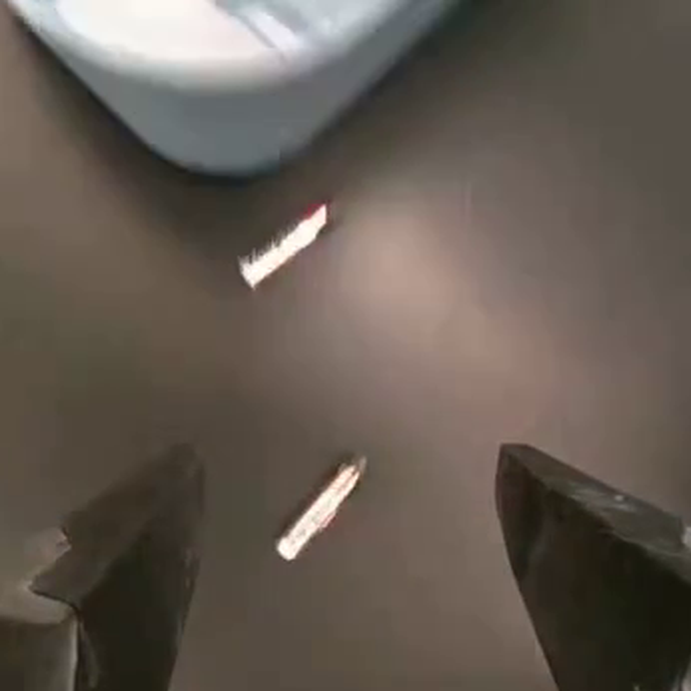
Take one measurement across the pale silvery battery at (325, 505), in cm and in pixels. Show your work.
Actual size: about 5.0 cm
Edge pixels: (281, 557), (364, 460)
Apparent size = sqrt((364 - 281)^2 + (557 - 460)^2) = 128 px
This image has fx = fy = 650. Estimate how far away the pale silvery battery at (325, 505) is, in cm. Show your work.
Distance from the camera = focal length * actual size / apparent size = 650 * 5.0 / 128 = 25.4 cm
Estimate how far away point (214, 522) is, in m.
0.253
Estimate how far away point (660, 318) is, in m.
0.256
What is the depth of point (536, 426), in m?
0.255
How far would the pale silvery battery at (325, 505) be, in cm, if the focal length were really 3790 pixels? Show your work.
Distance from the camera = focal length * actual size / apparent size = 3790 * 5.0 / 128 = 148.0 cm
